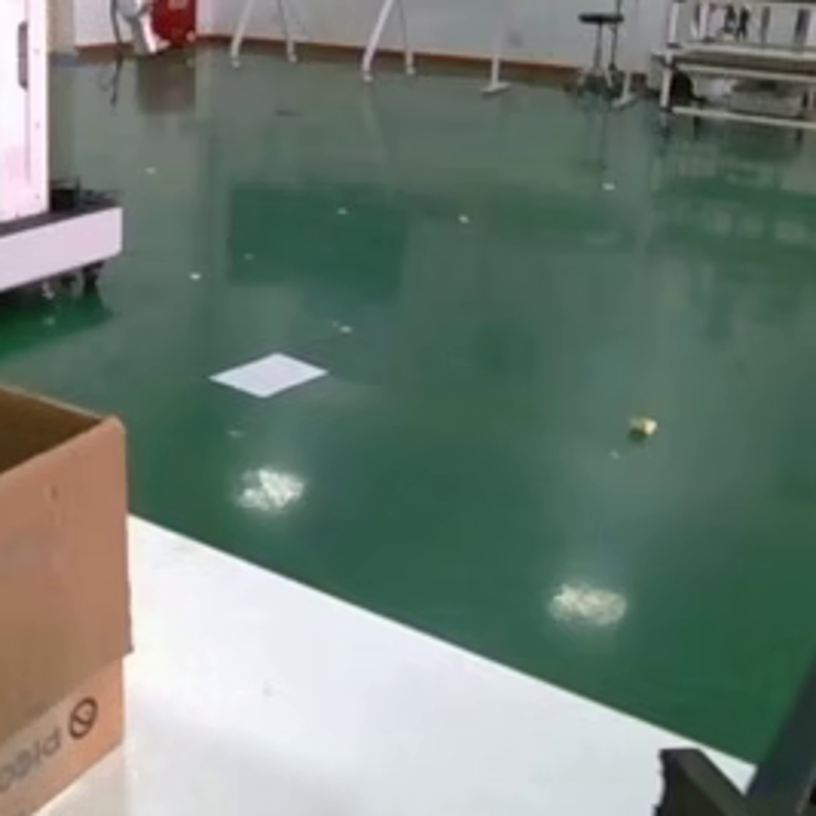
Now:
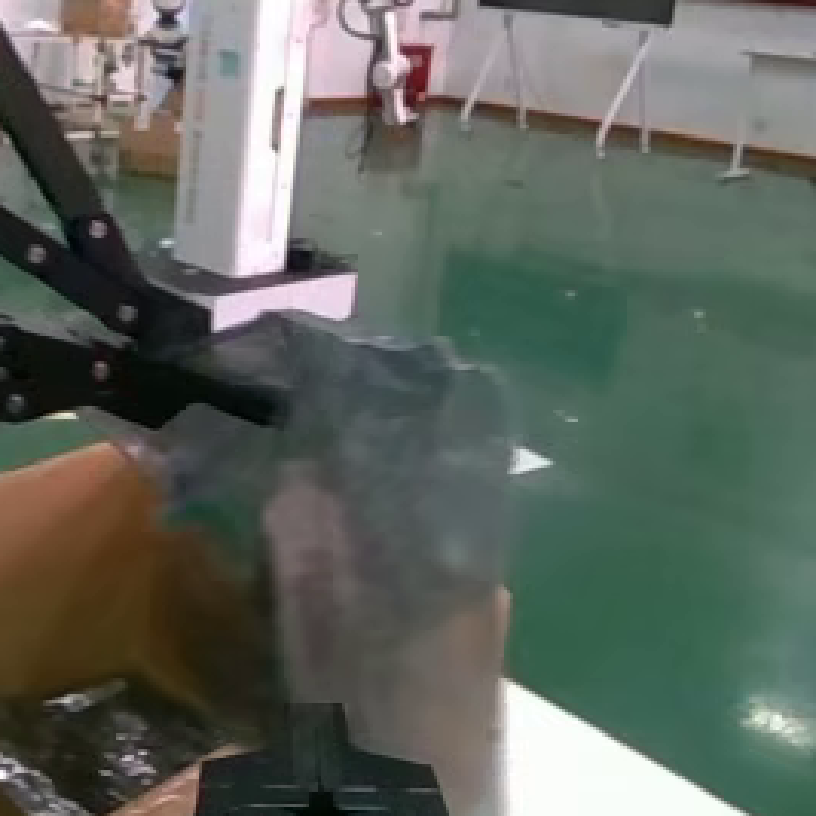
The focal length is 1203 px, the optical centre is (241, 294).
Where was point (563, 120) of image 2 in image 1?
[330, 49]
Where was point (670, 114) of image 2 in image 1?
[431, 35]
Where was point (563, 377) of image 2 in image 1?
[340, 292]
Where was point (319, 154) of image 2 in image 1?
[90, 98]
